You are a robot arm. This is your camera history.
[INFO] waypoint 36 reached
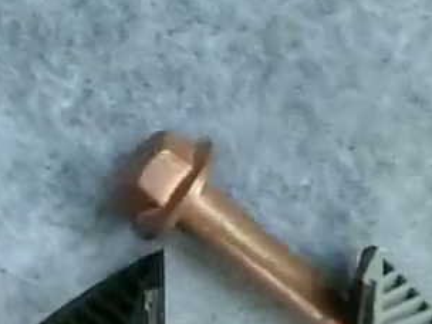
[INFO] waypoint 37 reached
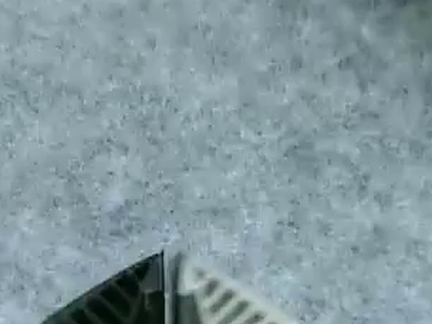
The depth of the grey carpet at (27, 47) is 14.1 cm.
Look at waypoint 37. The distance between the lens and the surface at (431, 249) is 12.8 cm.
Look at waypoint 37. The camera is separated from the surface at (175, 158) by 13.4 cm.
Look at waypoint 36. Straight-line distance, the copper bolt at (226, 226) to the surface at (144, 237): 1.5 cm.
